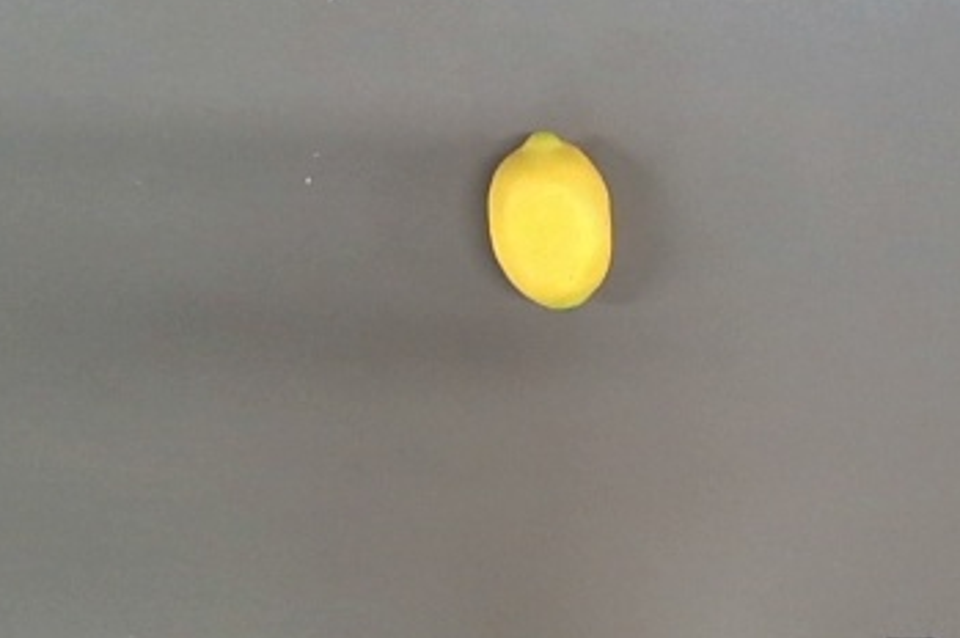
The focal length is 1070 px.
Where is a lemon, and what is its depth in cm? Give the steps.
Location: (546, 188)
Opposite edges: (550, 133), (550, 306)
Apparent size = 306 - 133 = 173 px
True size ≈ 8.7 cm
Distance from the camera = focal length × true size / apparent size = 1070 × 8.7 / 173 = 53.8 cm
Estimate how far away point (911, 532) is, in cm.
62.4
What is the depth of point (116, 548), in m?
0.639
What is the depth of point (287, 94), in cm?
56.5
